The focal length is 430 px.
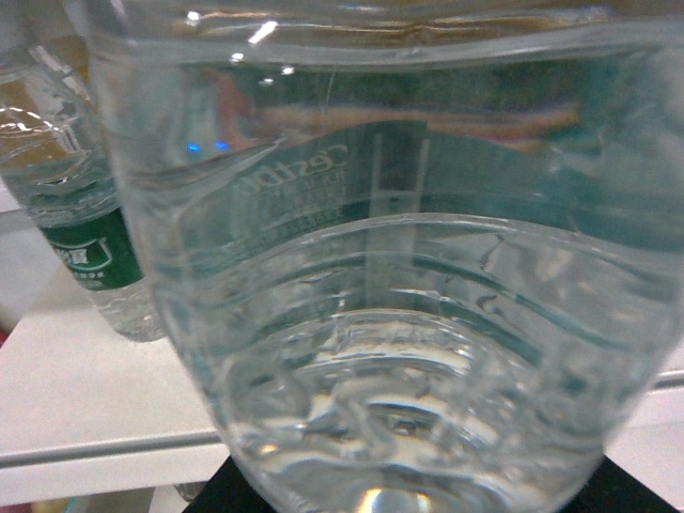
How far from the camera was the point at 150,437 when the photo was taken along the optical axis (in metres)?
0.27

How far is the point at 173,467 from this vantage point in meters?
0.27

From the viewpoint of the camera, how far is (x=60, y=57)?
221 millimetres

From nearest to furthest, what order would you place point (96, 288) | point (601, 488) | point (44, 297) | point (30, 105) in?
point (601, 488) < point (30, 105) < point (96, 288) < point (44, 297)

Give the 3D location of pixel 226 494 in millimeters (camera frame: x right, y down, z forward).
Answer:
(-22, 41, 76)

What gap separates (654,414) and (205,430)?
0.901 ft

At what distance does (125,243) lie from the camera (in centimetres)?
27.0

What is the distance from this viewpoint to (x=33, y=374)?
12.68 inches

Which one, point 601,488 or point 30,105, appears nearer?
point 601,488

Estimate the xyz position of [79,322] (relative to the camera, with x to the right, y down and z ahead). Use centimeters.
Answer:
(-22.9, 4.8, 35.9)

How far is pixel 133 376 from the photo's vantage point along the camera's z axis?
1.010ft

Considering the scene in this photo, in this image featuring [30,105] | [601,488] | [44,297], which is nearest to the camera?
[601,488]

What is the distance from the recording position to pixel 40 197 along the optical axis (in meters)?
0.24

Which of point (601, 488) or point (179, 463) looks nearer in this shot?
point (601, 488)

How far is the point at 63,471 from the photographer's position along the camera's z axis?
27.0cm

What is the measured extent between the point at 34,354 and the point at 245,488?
35.2 centimetres

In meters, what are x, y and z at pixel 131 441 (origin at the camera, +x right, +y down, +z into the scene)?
(-0.139, 0.112, 0.270)

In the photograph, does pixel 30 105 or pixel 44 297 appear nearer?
pixel 30 105

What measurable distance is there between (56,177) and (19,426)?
0.18 metres

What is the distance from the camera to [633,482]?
2.75 inches

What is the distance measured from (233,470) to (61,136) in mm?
230

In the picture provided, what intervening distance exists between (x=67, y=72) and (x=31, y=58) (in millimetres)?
15

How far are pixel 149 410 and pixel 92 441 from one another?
0.121 feet
